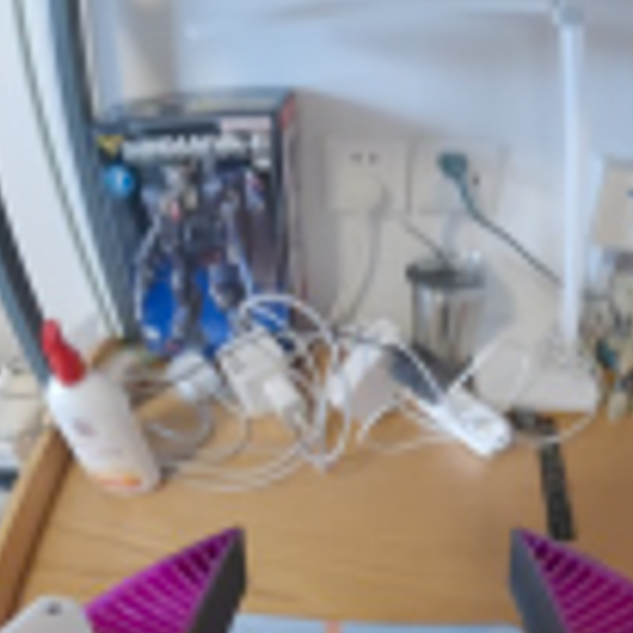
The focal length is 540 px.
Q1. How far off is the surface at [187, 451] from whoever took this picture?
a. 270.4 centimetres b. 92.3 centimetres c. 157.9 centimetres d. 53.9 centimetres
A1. d

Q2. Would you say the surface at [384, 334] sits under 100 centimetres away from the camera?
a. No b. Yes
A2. b

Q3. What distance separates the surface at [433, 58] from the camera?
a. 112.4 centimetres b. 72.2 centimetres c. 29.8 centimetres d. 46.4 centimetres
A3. d

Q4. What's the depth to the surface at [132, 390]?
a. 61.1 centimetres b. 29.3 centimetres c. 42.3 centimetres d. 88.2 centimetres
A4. a

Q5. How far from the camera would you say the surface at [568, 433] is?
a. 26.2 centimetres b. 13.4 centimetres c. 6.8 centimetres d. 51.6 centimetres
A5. d

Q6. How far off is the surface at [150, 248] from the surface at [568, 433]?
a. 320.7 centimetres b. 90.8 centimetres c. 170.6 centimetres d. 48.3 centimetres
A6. d

